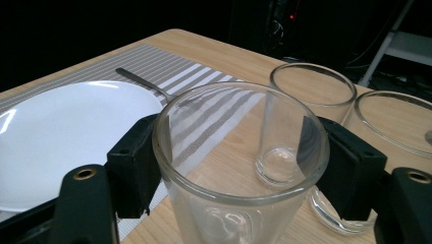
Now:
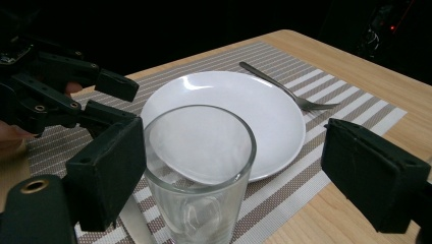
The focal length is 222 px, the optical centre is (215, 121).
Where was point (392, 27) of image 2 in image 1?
[291, 16]
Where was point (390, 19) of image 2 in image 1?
[288, 10]
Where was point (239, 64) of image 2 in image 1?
[116, 71]
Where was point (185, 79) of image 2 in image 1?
[42, 97]
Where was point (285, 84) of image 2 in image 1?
[160, 84]
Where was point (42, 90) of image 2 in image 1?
out of view
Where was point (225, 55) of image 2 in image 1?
[102, 63]
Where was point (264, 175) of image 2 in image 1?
hidden
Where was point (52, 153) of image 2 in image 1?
out of view
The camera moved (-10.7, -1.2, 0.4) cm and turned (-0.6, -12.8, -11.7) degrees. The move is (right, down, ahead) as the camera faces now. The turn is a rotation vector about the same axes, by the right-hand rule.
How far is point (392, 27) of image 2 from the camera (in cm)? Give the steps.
Same point in image 1: (291, 16)
Lens distortion: small
Corrected for the turn = (291, 16) rotated by (0.6, 12.8, 11.7) degrees = (376, 25)
Shift in x = 376 - 392 = -16 px
Pixels from centre = 376 - 215 = 161 px
Depth = (focal length * move right - pixels from centre * move ahead) / shift = (222 * (-10.7) - 161 * 0.4) / (-16) = (-2375.4 - 64.4) / (-16) = -2439.8 / (-16) = 152.5 cm
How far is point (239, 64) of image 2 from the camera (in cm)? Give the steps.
Same point in image 1: (116, 71)
Lens distortion: small
Corrected for the turn = (116, 71) rotated by (0.6, 12.8, 11.7) degrees = (182, 59)
Shift in x = 182 - 239 = -57 px
Pixels from centre = 182 - 215 = -33 px
Depth = (focal length * move right - pixels from centre * move ahead) / shift = (222 * (-10.7) - (-33) * 0.4) / (-57) = (-2375.4 - (-13.2)) / (-57) = -2362.2 / (-57) = 41.4 cm
